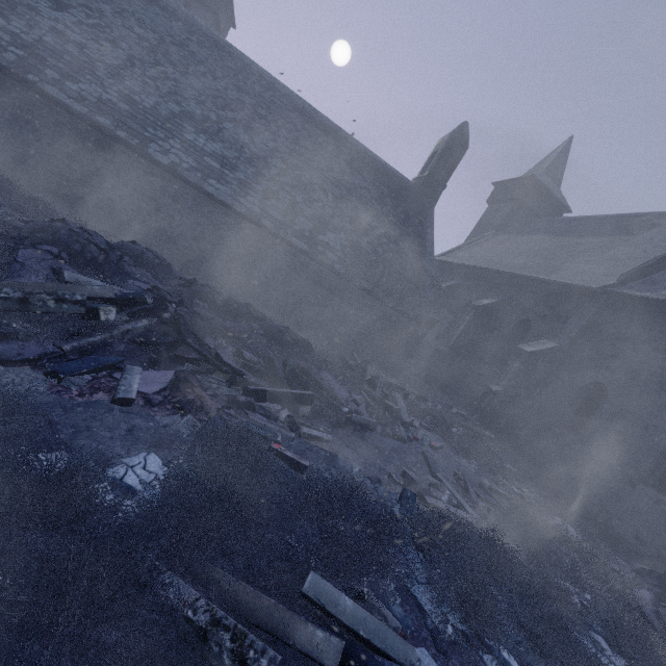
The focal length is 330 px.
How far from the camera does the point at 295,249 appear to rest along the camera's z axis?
39.1 ft

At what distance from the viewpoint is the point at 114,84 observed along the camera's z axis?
10.8 meters

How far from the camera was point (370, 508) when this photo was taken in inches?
178

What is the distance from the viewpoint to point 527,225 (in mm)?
23172

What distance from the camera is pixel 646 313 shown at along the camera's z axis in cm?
1101

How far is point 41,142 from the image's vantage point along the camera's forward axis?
9852 mm

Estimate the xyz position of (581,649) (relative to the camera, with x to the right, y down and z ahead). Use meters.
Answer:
(3.21, 4.10, 4.31)

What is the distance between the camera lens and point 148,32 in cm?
1281

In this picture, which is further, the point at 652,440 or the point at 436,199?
the point at 436,199

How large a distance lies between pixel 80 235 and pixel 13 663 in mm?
7268

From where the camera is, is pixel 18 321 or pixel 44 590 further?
pixel 18 321

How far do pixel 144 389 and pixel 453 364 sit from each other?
1516 centimetres

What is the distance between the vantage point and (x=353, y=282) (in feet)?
40.7

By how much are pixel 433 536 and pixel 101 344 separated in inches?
216

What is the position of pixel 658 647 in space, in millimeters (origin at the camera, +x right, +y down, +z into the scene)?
(5077, 4915, 5199)

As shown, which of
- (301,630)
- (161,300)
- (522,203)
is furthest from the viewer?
(522,203)

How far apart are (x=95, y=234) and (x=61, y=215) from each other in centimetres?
305

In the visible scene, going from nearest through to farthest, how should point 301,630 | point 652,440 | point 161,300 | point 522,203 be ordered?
point 301,630 → point 161,300 → point 652,440 → point 522,203

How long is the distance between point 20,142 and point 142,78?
4.44 meters

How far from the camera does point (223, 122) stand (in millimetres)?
12633

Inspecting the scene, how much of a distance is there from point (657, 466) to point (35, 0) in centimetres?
2339

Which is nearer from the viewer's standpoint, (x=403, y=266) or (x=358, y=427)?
(x=358, y=427)

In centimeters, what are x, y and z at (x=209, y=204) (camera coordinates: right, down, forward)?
(-413, -430, 1114)
